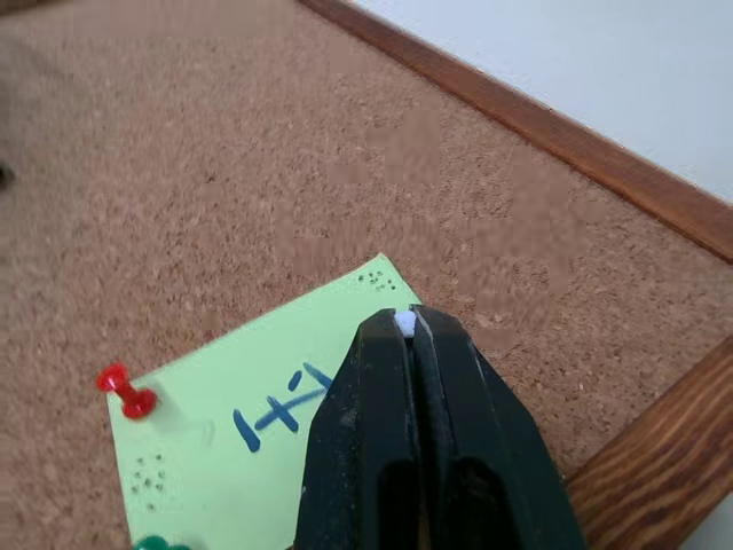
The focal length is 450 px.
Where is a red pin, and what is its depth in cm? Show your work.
Pixel: (129, 393)
Opposite edges: (104, 368), (149, 414)
Size in pixels = sqrt((149 - 104)**2 + (414 - 368)**2) = 64 px
Actual size ~ 1.5 cm
Distance from the camera = focal length * actual size / size in pixels = 450 * 1.5 / 64 = 10.5 cm
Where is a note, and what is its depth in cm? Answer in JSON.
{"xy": [230, 440], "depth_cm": 9.7}
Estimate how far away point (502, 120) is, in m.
0.158
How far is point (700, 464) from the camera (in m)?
0.085
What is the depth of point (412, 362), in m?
0.085
